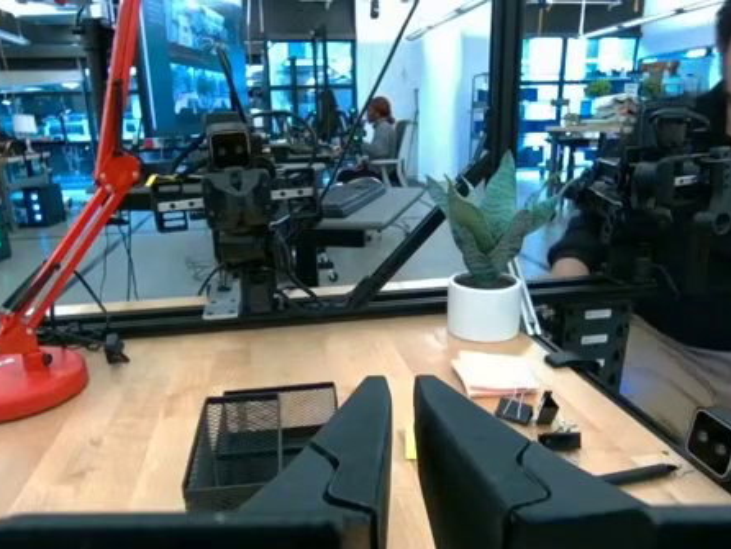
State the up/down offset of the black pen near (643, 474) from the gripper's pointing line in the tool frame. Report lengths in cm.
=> Down 22.1 centimeters.
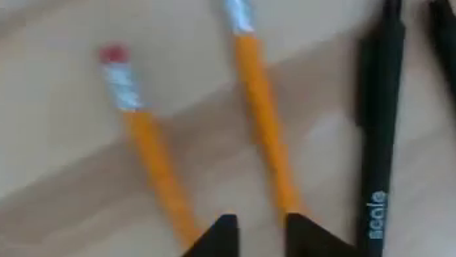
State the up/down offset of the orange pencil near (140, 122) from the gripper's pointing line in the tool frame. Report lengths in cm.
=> Up 2.0 centimeters.
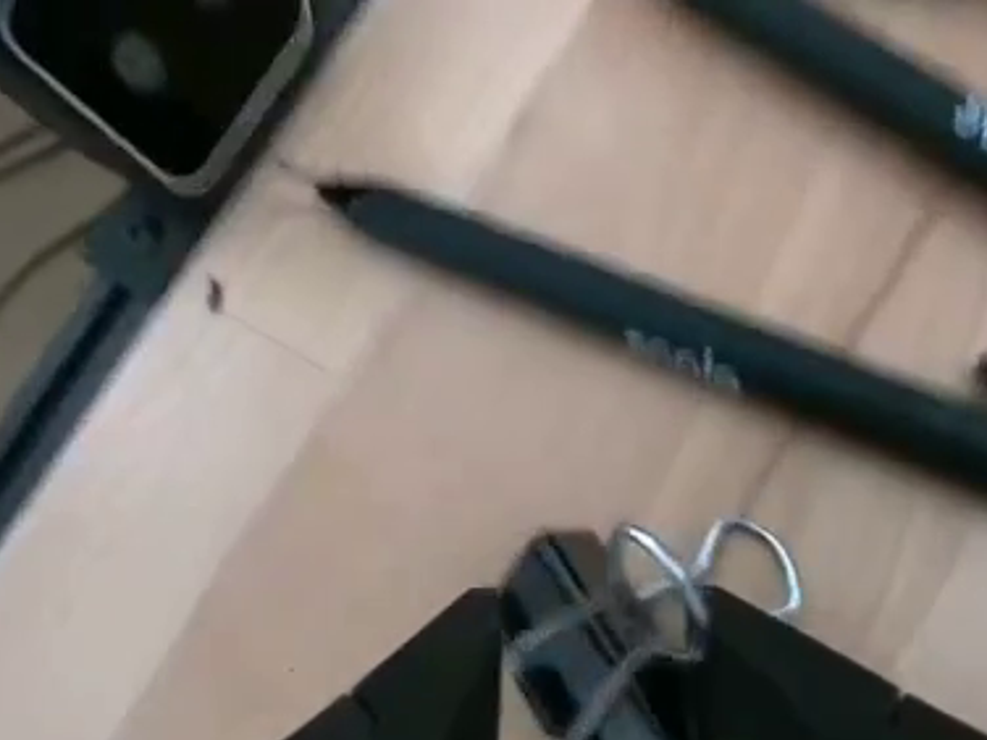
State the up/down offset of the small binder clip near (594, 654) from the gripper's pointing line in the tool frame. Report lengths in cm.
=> Down 0.3 centimeters.
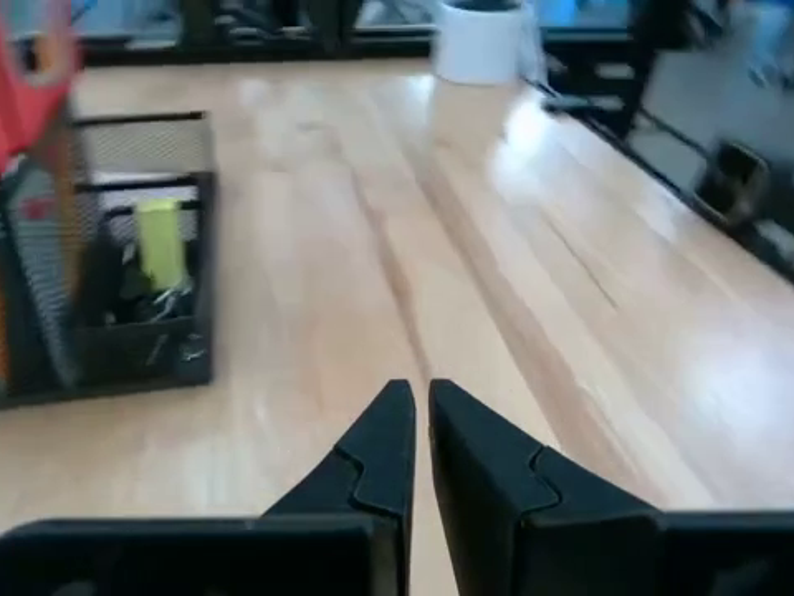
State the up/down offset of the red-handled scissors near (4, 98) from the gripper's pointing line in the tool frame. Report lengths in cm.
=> Up 6.0 centimeters.
